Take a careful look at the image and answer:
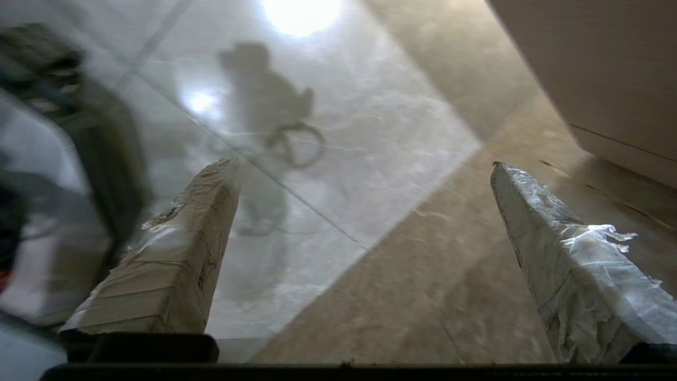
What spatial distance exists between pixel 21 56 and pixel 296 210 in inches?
17.15

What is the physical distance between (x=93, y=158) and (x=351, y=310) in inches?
20.13

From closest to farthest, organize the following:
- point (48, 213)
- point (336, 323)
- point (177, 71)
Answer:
point (48, 213) < point (177, 71) < point (336, 323)

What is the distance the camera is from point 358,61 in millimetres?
566

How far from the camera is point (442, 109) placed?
63.4 cm

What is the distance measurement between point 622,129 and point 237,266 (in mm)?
652

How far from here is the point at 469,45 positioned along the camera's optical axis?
591mm

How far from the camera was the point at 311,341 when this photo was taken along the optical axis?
74.7 cm

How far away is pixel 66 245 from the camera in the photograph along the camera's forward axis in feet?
1.36

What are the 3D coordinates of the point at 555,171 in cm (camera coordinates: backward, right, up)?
(-52.5, 33.1, 3.1)

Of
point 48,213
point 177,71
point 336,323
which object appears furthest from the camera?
point 336,323

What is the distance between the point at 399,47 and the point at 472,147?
248 mm

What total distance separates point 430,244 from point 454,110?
0.25 m

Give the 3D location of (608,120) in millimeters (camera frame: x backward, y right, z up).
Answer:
(-392, 308, 81)

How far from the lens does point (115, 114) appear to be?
1.785 ft

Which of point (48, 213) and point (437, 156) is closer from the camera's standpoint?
point (48, 213)

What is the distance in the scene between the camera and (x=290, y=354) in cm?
77.2

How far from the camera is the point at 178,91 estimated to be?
21.34 inches

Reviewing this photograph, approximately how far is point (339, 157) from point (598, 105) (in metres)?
0.39

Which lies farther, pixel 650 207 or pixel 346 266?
pixel 346 266

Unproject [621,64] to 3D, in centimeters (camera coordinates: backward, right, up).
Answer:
(-30.4, 24.9, 11.3)

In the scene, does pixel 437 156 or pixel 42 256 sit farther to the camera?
pixel 437 156

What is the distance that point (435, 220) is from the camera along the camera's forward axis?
2.147ft
